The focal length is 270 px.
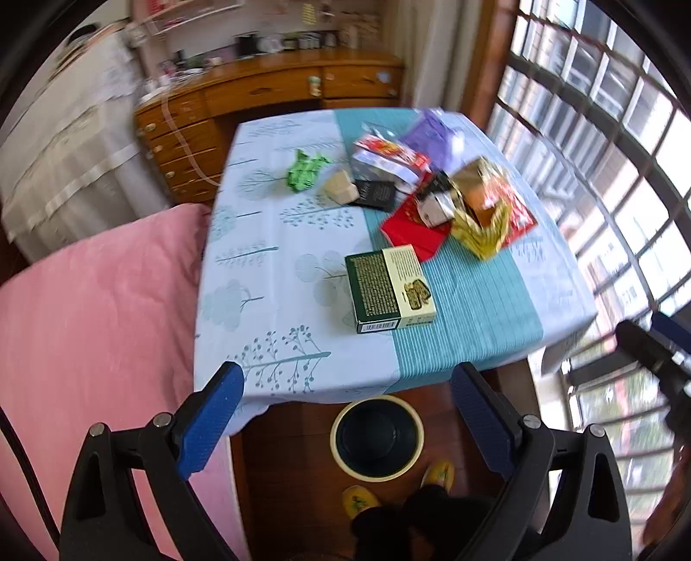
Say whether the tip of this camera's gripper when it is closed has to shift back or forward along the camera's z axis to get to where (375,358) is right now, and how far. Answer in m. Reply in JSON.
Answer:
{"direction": "forward", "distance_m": 0.162}

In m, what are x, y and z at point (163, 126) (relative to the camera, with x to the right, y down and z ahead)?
(-0.791, -0.722, 0.785)

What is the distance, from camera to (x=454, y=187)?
342 mm

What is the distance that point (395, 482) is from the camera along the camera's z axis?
29.08 inches

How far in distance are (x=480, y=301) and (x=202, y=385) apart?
373 millimetres

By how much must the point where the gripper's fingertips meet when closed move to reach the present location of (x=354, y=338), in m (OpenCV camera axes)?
(0.012, 0.018, 0.174)

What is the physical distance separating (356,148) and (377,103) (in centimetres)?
73.8

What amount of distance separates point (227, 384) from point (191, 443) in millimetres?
34

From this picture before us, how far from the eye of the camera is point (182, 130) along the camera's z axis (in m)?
0.84

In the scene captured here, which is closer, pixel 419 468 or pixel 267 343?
pixel 267 343

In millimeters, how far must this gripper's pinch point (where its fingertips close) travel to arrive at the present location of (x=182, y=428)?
84

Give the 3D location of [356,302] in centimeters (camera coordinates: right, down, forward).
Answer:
(1.4, 1.1, 29.1)

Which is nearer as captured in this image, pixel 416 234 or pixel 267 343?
pixel 267 343

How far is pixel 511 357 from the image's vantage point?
0.33m

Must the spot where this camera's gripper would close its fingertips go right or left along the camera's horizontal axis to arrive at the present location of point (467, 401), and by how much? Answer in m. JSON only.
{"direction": "right", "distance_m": 0.051}

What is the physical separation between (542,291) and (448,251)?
175 millimetres

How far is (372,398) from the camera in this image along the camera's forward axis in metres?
0.66

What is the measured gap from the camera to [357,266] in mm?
314

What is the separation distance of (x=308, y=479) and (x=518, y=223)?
94.7cm

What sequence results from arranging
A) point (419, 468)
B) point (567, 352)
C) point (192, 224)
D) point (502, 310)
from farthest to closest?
point (419, 468), point (192, 224), point (567, 352), point (502, 310)

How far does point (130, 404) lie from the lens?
0.36 metres

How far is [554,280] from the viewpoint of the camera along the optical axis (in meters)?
0.35

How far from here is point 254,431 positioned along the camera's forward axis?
81.8 centimetres

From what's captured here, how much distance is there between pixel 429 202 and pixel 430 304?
16.2cm

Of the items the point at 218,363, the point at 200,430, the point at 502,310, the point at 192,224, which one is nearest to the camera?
the point at 200,430

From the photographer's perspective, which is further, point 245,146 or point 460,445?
point 460,445

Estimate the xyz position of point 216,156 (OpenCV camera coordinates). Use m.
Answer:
(-0.596, -0.635, 1.019)
